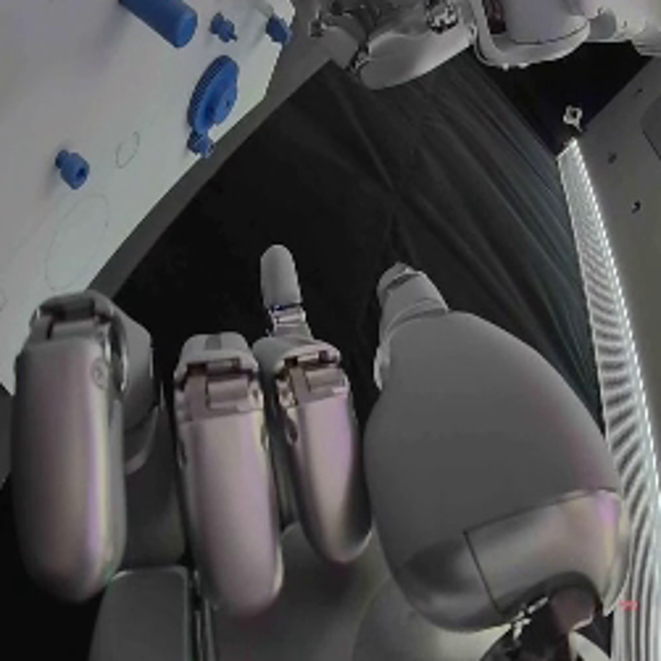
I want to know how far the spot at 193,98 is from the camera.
26.0 cm
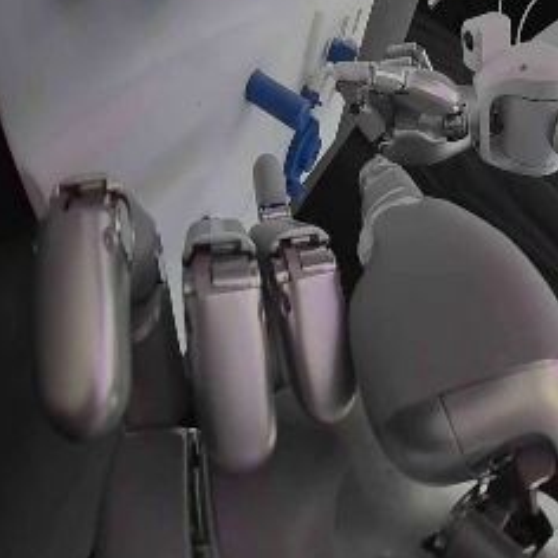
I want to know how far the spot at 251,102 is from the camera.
16.9 cm
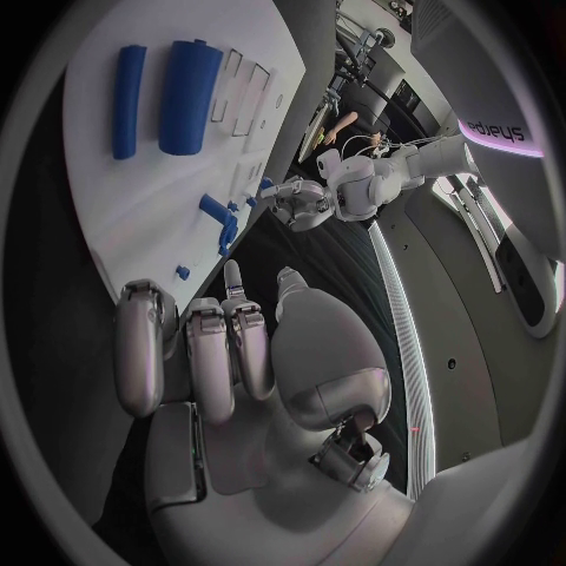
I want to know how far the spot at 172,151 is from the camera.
7.5 cm
